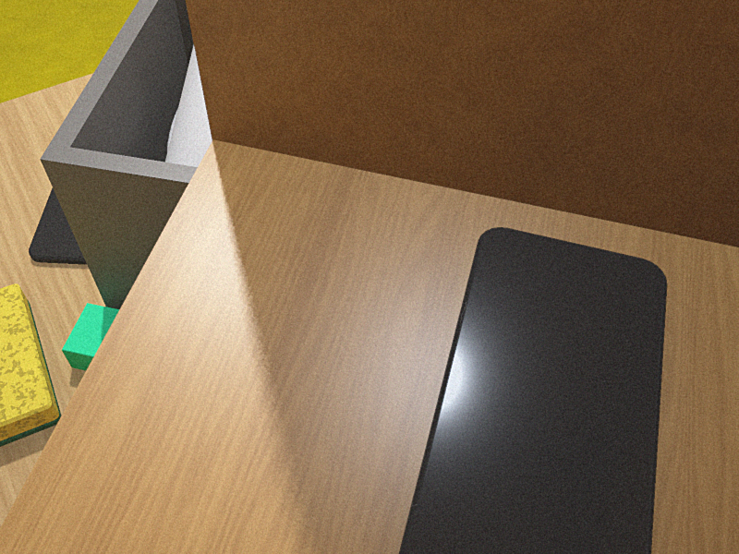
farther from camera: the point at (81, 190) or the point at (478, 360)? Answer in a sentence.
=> It would be the point at (81, 190).
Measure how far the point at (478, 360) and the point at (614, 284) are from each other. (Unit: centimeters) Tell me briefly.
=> Somewhere around 6.4 centimetres.
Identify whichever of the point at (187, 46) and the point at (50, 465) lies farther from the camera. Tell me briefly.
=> The point at (187, 46), by depth.
